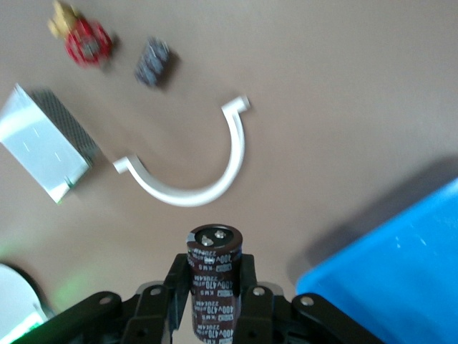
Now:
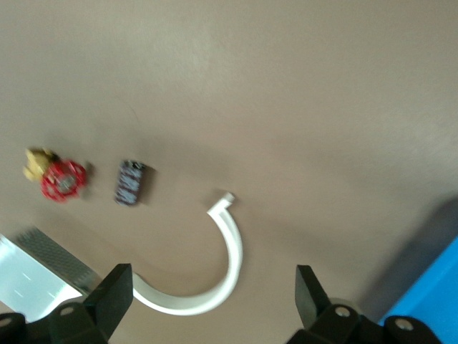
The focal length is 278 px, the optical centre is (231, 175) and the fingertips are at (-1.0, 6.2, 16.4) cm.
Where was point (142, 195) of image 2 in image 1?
[162, 80]
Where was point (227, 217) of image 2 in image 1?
[237, 121]
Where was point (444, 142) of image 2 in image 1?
out of view
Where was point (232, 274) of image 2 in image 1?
[229, 175]
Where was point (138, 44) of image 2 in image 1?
out of view
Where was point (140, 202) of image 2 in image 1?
[159, 87]
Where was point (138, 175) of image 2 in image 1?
[163, 57]
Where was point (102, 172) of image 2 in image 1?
[127, 48]
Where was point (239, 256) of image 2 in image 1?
[239, 160]
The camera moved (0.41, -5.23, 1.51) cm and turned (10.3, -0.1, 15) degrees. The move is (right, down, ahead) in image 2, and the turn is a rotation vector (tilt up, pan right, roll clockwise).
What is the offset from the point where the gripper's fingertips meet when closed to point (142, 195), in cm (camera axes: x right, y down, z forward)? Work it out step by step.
Same point in image 1: (162, 80)
Lens distortion: small
Without the rotation = (162, 80) rotated by (-10.3, 0.1, -15) degrees = (150, 152)
Shift in y = 152 − 195 = -43 px
Pixels from centre = 152 − 175 = -23 px
Depth = (focal length × move down − pixels from centre × move ahead) ÷ shift = (278 × (-5.23) − (-23) × 1.51) ÷ (-43) = (-1453.94 − (-34.73)) ÷ (-43) = -1419.21 ÷ (-43) = 33.0 cm
Right of the camera = (x − centre x) × depth ÷ focal length = (142 − 231) × 33.0 ÷ 278 = -10.6 cm
Down from the camera = (y − centre y) × depth ÷ focal length = (195 − 175) × 33.0 ÷ 278 = 2.4 cm
Offset = (right, down, depth) − fingertips = (-10.6, 2.4, 33.0) − (-1.0, 6.2, 16.4) = (-9.6, -3.8, 16.6) cm
Between the fingers? no
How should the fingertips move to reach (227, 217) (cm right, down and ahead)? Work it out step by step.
Same point in image 1: (237, 121)
Lens distortion: small
Without the rotation = (237, 121) rotated by (-10.3, 0.1, -15) degrees = (230, 171)
Shift in y = 171 − 217 = -46 px
Pixels from centre = 171 − 175 = -4 px
Depth = (focal length × move down − pixels from centre × move ahead) ÷ shift = (278 × (-5.23) − (-4) × 1.51) ÷ (-46) = (-1453.94 − (-6.04)) ÷ (-46) = -1447.9 ÷ (-46) = 31.5 cm
Right of the camera = (x − centre x) × depth ÷ focal length = (227 − 231) × 31.5 ÷ 278 = -0.5 cm
Down from the camera = (y − centre y) × depth ÷ focal length = (217 − 175) × 31.5 ÷ 278 = 4.8 cm
Offset = (right, down, depth) − fingertips = (-0.5, 4.8, 31.5) − (-1.0, 6.2, 16.4) = (0.5, -1.4, 15.1) cm
Between the fingers? no
